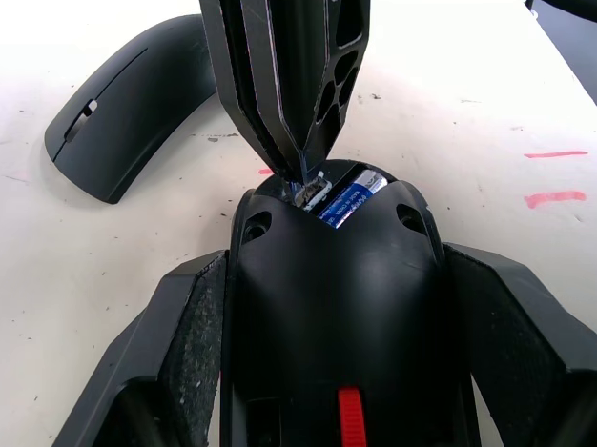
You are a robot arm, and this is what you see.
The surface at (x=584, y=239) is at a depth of 122 mm.
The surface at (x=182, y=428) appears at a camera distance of 61 mm.
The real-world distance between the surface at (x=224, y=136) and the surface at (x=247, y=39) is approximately 90 mm.
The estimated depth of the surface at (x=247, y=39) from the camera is 67 mm.
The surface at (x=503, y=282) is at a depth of 67 mm.
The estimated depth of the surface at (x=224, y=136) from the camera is 154 mm.
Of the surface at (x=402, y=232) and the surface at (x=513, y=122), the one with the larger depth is the surface at (x=513, y=122).
